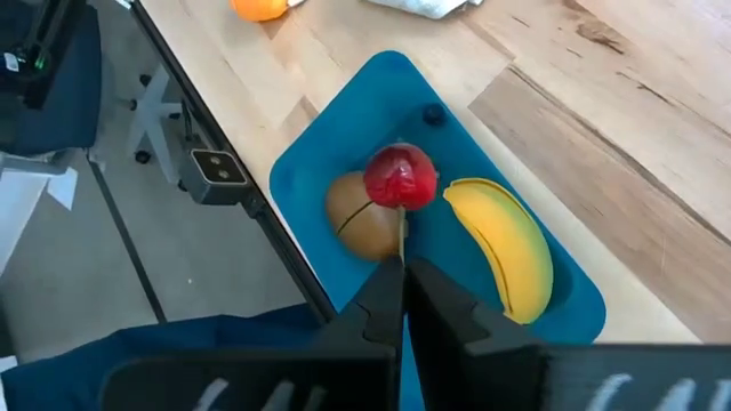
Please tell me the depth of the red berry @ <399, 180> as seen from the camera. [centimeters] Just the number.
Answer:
11.6
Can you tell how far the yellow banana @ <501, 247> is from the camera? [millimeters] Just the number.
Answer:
214
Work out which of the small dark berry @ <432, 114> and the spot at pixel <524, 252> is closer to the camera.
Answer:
spot at pixel <524, 252>
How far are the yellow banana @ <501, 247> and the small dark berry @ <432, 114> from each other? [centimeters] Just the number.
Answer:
10.7
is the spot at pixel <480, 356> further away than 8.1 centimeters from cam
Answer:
No
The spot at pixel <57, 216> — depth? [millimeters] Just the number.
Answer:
2569
